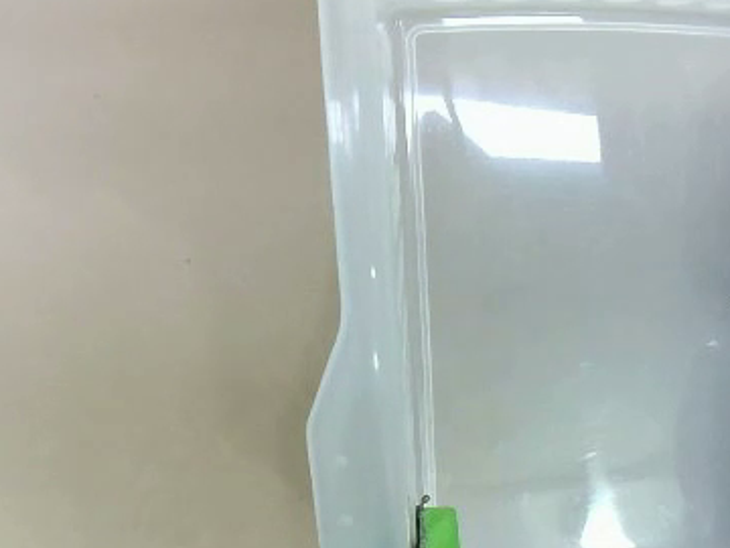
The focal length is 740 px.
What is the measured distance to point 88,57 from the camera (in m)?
0.191

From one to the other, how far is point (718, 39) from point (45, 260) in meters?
0.200

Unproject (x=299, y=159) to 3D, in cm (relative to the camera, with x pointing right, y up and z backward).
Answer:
(-1.7, 3.0, -19.3)

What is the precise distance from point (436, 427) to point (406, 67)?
98 millimetres

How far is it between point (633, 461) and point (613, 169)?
3.37 inches

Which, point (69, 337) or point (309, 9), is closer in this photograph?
point (309, 9)

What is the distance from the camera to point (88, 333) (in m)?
0.212

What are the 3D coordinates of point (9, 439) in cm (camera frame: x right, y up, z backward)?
(-12.1, -5.4, -22.5)

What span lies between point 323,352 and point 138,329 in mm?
56

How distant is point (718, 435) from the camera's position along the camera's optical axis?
195mm

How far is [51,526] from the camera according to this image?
0.763ft

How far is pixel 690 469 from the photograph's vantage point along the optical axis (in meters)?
0.200

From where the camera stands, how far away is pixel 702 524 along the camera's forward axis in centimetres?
20.4

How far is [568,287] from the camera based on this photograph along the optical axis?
192mm

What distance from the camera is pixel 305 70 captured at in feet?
0.614

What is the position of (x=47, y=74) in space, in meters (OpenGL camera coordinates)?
(-0.091, 0.059, -0.193)

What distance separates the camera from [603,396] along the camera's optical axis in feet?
0.646

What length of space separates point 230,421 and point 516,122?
0.390 feet

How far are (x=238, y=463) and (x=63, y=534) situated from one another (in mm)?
77
